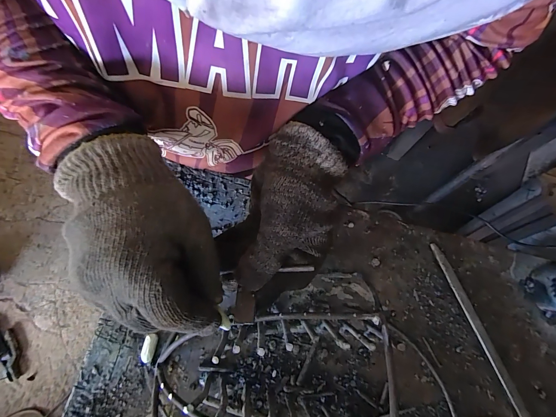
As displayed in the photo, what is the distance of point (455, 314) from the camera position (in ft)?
0.99

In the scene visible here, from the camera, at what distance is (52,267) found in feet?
3.74

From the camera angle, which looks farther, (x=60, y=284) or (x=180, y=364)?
(x=60, y=284)

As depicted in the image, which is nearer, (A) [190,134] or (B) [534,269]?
(A) [190,134]

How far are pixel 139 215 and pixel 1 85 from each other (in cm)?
14.4

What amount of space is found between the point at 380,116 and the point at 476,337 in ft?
0.77

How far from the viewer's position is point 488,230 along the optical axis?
94.5cm

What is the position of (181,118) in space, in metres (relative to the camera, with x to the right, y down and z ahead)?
(-0.083, -0.077, 0.248)

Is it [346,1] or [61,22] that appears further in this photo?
[61,22]

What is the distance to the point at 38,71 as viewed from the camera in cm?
19.2

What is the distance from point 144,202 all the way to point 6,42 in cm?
15.3

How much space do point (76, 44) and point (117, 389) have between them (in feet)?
0.97

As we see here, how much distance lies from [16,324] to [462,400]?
142.5 centimetres

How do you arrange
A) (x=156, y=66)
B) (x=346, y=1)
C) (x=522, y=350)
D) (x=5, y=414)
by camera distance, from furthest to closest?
(x=5, y=414) → (x=522, y=350) → (x=156, y=66) → (x=346, y=1)

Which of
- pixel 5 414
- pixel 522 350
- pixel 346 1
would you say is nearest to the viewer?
pixel 346 1

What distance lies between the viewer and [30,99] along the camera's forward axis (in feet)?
0.62

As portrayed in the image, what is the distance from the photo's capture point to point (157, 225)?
0.17m

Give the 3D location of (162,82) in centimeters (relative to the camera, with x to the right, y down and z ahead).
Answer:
(-9.2, -10.0, 23.0)

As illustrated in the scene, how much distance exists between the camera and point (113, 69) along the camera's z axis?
217 mm

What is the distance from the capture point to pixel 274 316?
0.22 meters

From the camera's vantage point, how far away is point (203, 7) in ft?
0.52

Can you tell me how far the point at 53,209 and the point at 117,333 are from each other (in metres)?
1.23

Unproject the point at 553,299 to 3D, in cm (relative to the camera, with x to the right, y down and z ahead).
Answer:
(26.1, 8.7, 28.8)
